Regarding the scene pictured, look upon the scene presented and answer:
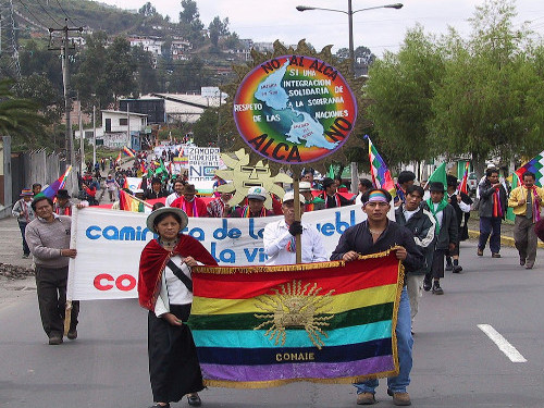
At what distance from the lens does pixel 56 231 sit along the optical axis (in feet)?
32.9

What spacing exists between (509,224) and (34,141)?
1637 inches

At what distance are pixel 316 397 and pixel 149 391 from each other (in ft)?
4.52

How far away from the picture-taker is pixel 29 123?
4033cm

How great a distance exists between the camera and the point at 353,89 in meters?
8.16

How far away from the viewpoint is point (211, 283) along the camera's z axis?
6873 mm

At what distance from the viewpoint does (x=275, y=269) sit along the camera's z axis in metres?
6.86

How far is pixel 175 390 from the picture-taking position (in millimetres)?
6777

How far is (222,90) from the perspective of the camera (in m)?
7.85

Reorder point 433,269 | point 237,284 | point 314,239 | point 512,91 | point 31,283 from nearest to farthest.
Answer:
1. point 237,284
2. point 314,239
3. point 433,269
4. point 31,283
5. point 512,91

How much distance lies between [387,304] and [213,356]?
52.0 inches

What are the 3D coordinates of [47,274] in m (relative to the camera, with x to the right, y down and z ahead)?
(-2.35, 0.74, 9.97)

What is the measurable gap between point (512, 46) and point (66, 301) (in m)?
28.6

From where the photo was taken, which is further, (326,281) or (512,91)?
(512,91)

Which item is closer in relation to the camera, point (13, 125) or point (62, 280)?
point (62, 280)

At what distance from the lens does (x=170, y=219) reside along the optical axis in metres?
6.90

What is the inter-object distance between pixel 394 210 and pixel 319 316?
419cm

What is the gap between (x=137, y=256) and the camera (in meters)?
10.9

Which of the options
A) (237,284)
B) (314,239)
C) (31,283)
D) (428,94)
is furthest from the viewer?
(428,94)

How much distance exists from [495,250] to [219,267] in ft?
40.3

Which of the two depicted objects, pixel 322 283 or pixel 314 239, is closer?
pixel 322 283

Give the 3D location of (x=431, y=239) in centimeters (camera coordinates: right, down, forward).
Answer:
(179, 40, 1068)

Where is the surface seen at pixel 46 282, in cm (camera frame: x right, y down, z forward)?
(-236, 82, 996)
